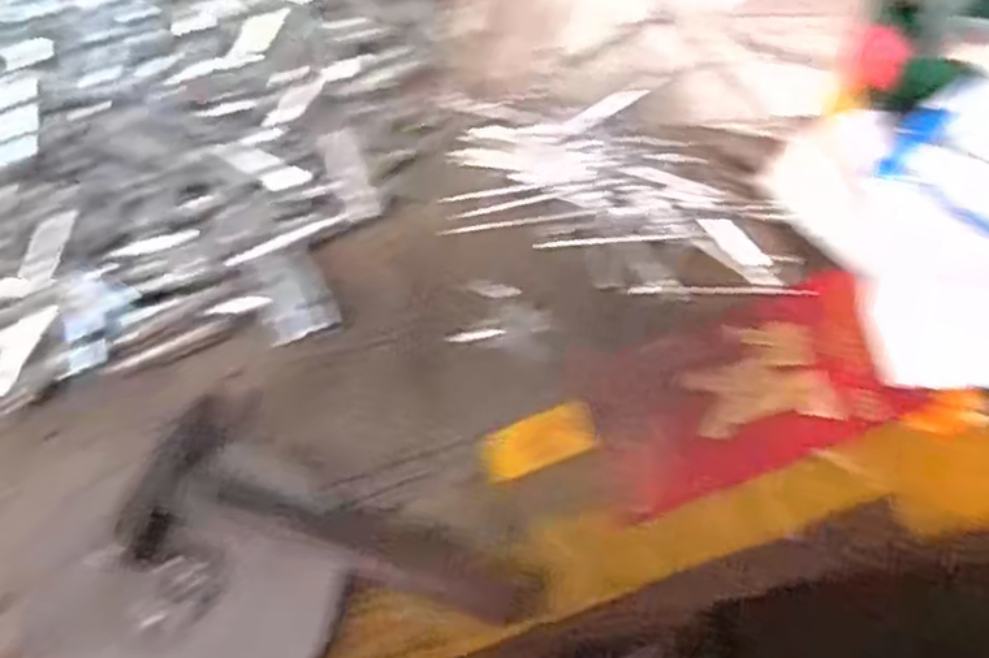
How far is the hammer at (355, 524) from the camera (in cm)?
39.5
